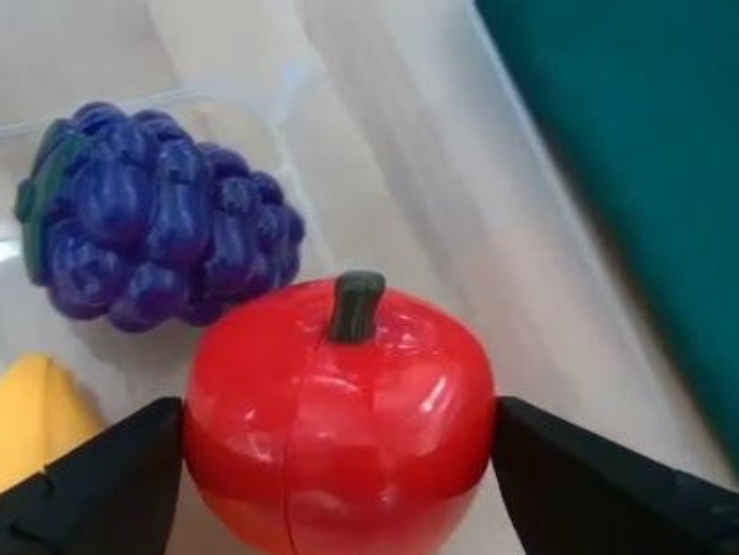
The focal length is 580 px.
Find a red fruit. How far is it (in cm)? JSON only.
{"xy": [340, 428], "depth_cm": 8.9}
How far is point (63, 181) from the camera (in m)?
0.112
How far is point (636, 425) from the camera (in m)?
0.165
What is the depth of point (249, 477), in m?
0.092
